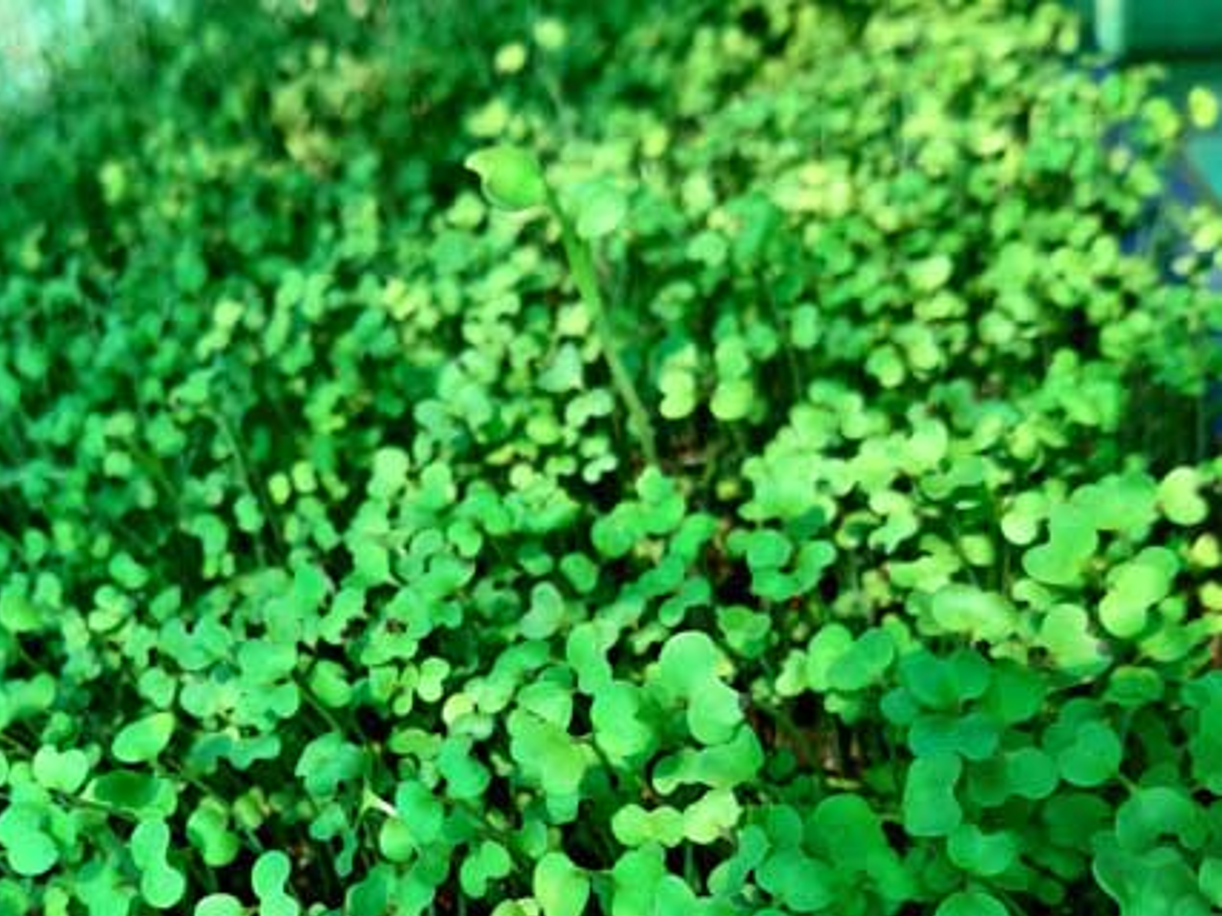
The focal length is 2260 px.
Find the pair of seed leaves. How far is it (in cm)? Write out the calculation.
Position in the image: (536, 193)
Edges: (467, 161), (625, 218)
Apparent span = sqrt((625 - 467)^2 + (218 - 161)^2) = 168 px
True span: about 2.9 cm
Distance from the camera = focal length * true span / apparent span = 2260 * 2.9 / 168 = 39.0 cm
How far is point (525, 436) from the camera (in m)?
0.47
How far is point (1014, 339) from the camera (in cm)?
48.4
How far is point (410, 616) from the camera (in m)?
0.40
